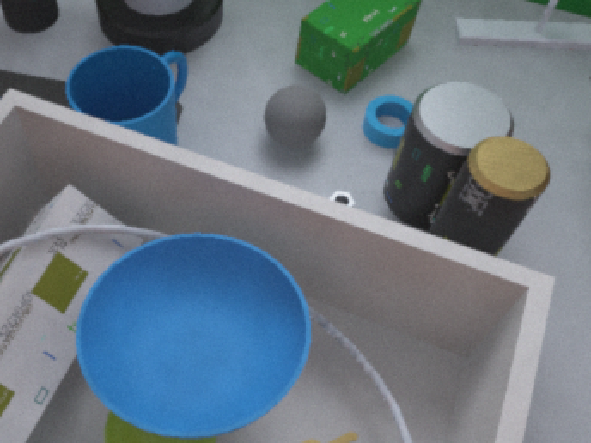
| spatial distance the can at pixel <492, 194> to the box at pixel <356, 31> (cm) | 25.2 |
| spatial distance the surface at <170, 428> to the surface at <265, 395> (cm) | 6.0 |
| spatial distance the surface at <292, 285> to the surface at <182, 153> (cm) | 12.3 |
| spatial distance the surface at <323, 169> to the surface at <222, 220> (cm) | 15.6 |
